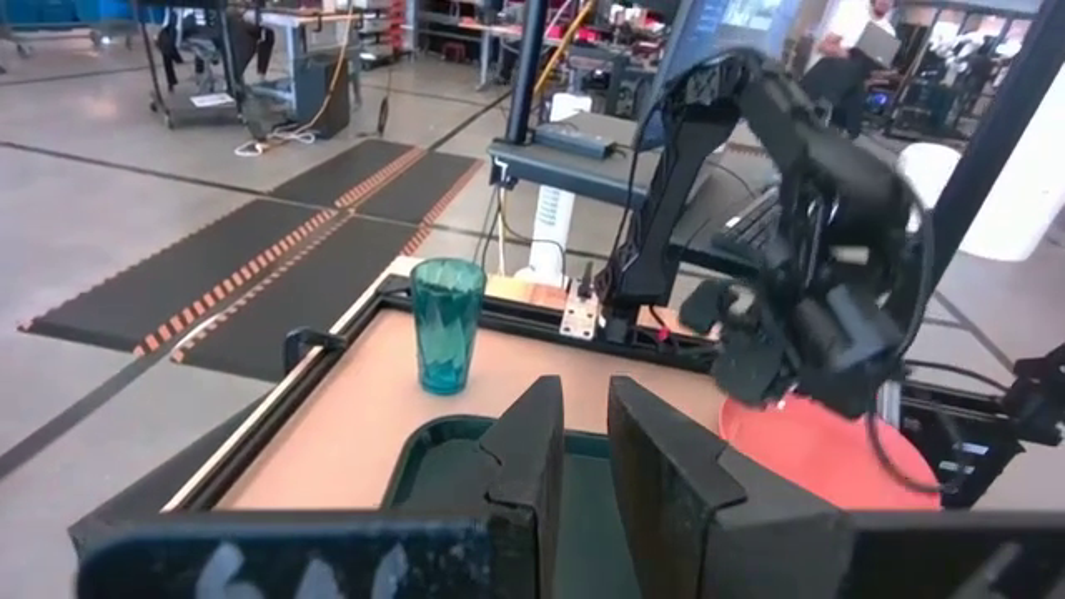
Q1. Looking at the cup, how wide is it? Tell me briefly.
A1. 0.079 meters

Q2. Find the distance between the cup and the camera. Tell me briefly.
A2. Somewhere near 0.702 meters.

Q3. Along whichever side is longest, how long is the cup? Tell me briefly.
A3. 0.190 meters end to end.

